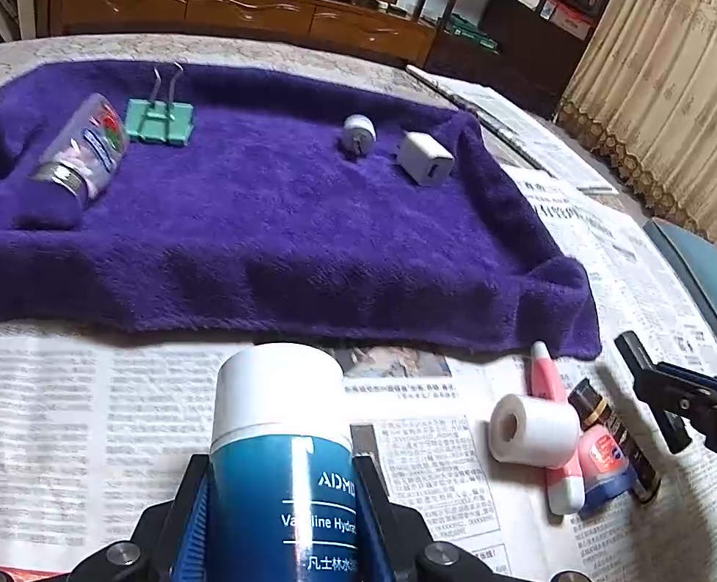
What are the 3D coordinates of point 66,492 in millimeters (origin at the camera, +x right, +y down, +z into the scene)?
(-88, 60, 107)

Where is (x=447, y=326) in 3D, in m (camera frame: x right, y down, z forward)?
(0.039, 0.015, 0.195)

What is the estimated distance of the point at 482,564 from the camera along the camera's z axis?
2.62 inches

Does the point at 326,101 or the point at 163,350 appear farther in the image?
the point at 326,101

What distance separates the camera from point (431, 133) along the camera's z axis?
34.2cm

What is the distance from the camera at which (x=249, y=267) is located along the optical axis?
15.5cm

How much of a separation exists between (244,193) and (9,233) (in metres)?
0.127

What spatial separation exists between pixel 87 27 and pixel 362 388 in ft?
6.739

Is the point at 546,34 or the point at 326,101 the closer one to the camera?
the point at 326,101

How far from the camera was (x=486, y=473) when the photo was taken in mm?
167

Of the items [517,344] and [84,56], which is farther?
[84,56]

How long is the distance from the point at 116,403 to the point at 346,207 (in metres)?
0.163

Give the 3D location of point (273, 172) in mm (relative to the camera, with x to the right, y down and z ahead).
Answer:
(-47, -70, 254)

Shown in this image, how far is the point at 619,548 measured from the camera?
163 millimetres

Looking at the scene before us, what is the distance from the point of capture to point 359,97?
32.0 cm

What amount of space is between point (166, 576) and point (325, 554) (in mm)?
31

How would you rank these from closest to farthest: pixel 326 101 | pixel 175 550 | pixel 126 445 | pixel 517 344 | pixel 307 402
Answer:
pixel 175 550
pixel 307 402
pixel 126 445
pixel 517 344
pixel 326 101

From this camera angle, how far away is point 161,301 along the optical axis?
14.8 centimetres

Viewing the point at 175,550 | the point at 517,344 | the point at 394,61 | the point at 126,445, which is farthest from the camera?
the point at 394,61

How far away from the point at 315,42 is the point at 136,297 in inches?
80.98

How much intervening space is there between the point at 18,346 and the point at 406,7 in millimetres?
2518

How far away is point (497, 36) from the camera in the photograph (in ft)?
7.331

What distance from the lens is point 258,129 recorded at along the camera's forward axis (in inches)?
11.38
